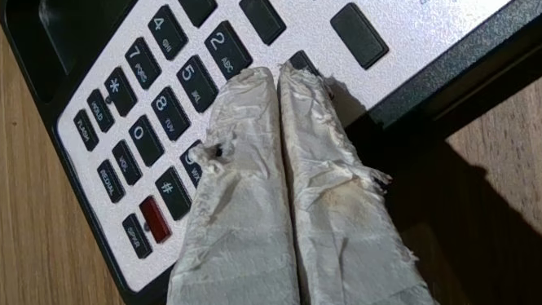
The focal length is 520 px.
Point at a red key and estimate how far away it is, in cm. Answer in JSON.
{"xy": [149, 209], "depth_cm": 18.1}
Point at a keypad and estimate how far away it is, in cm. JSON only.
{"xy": [225, 47], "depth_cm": 15.9}
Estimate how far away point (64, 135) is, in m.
0.21
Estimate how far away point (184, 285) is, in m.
0.08
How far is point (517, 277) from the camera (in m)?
0.14
